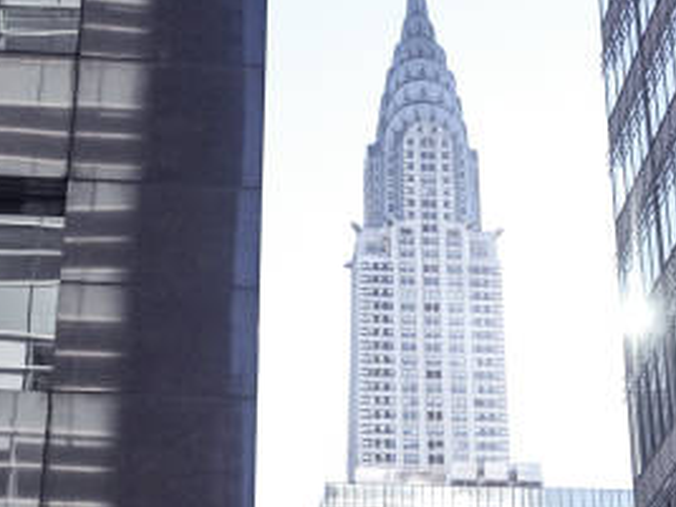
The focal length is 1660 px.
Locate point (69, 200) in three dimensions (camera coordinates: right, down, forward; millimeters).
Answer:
(-3322, -656, 20826)

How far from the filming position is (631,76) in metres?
50.6

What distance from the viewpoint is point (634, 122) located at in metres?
50.2

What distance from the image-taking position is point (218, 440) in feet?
63.9

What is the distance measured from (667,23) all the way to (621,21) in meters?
5.67

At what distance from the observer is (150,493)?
19.2 metres

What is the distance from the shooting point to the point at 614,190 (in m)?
52.9

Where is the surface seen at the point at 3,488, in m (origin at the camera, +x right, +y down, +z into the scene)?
(-3.79, 2.67, 19.11)

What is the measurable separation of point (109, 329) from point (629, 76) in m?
33.7

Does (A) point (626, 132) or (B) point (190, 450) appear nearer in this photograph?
(B) point (190, 450)

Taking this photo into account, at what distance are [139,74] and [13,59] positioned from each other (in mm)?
1601

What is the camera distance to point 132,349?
784 inches

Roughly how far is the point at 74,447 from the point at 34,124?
4371mm

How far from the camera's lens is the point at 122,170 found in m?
21.1

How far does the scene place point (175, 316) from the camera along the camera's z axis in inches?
794

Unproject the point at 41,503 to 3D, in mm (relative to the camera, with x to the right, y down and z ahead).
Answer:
(-3355, 2833, 19056)

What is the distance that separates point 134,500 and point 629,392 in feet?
107

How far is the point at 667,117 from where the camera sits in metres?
46.2

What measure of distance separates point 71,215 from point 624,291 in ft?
108

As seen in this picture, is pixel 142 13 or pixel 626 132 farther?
pixel 626 132
